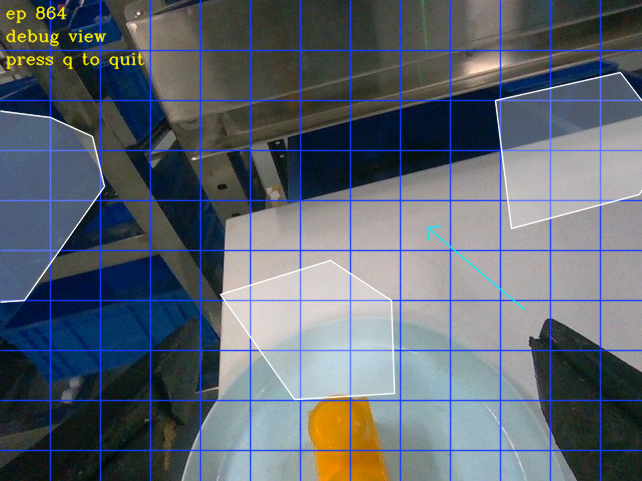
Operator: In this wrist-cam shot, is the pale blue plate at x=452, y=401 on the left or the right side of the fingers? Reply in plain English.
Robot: I'm going with right.
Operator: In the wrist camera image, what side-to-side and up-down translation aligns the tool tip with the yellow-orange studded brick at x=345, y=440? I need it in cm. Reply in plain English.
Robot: 0.1 cm to the left and 8.3 cm down, roughly.
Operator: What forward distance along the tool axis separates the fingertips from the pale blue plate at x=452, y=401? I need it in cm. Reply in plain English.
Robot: Something like 7.5 cm.
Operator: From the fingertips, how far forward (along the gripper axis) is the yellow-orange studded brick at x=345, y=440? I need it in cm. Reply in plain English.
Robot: 2.8 cm in the pointing direction.
